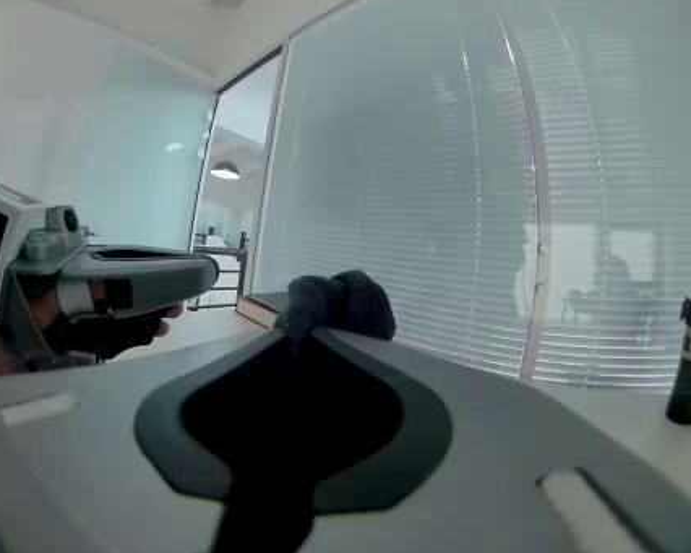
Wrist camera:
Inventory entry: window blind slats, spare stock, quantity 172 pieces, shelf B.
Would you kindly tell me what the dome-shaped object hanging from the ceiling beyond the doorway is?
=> A hanging lamp
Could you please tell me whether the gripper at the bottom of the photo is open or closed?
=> Closed on something soft and dark
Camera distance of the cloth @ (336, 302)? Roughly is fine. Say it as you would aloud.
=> Twelve centimetres
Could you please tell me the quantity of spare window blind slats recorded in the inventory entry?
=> 172 pieces
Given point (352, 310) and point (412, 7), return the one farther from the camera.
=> Point (412, 7)
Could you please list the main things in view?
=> Dark cloth, book, handheld gripper device, hand, blinds, glass partition, hanging lamp, dark cylindrical object
